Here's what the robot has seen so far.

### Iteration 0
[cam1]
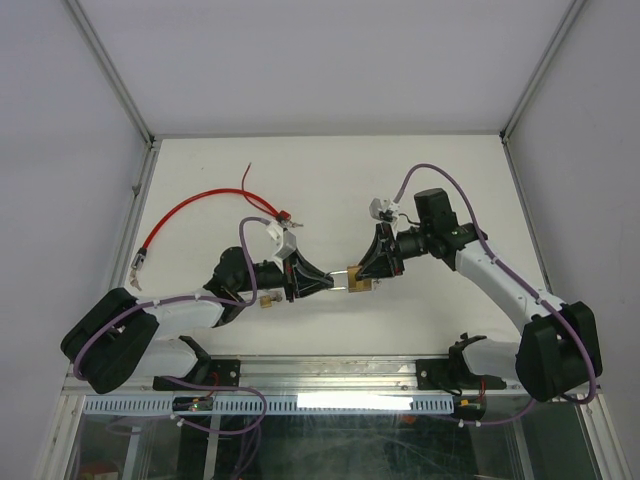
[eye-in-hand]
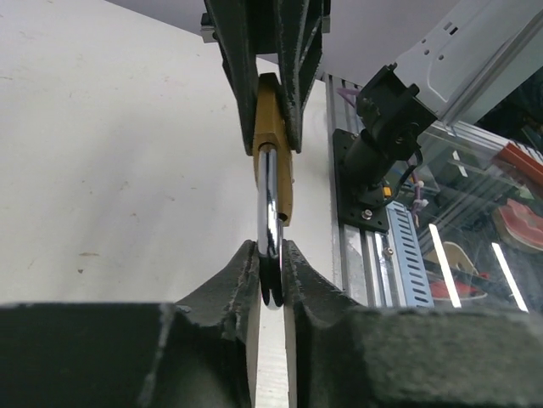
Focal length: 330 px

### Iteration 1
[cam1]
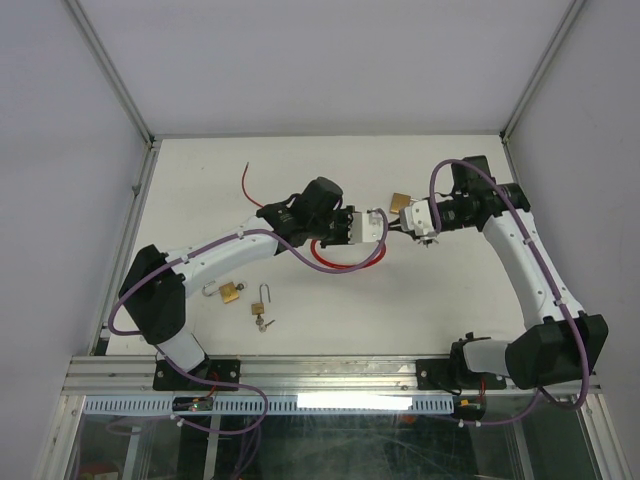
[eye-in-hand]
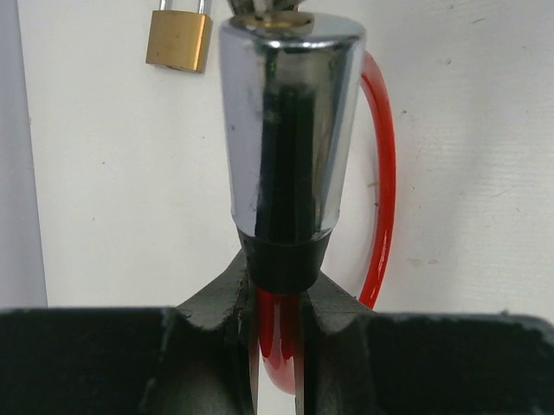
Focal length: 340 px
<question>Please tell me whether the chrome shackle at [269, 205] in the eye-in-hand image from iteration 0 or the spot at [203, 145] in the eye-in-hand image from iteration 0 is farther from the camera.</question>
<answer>The spot at [203, 145] in the eye-in-hand image from iteration 0.</answer>
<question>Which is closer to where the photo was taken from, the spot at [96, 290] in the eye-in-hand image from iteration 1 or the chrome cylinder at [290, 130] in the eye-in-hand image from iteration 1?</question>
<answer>The chrome cylinder at [290, 130] in the eye-in-hand image from iteration 1.</answer>
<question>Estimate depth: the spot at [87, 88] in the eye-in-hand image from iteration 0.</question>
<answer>41.9 cm.</answer>
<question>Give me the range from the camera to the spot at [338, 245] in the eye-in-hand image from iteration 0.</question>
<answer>39.3 cm.</answer>
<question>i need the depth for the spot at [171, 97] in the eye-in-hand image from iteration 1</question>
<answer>34.7 cm.</answer>
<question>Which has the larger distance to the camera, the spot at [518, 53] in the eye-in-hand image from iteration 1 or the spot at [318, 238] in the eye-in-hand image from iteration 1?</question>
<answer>The spot at [518, 53] in the eye-in-hand image from iteration 1.</answer>
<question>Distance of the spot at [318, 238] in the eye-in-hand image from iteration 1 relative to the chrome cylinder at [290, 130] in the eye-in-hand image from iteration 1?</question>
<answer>3.0 cm.</answer>
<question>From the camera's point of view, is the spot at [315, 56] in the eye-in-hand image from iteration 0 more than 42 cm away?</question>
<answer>Nope.</answer>
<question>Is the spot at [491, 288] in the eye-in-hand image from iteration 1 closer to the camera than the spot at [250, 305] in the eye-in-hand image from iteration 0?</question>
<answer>Nope.</answer>
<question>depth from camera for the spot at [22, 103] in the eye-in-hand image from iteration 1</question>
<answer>46.5 cm.</answer>
